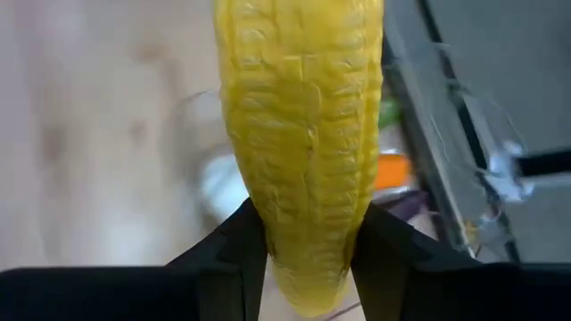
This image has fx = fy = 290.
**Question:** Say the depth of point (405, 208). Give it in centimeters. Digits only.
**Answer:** 29.1

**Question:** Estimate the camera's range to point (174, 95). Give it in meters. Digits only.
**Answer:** 0.285

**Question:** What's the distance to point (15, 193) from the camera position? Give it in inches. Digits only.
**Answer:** 9.2

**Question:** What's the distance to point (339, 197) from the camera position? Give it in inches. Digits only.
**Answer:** 2.9

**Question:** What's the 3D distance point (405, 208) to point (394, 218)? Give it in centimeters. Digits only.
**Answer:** 22.7

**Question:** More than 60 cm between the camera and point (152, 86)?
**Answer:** Nope.

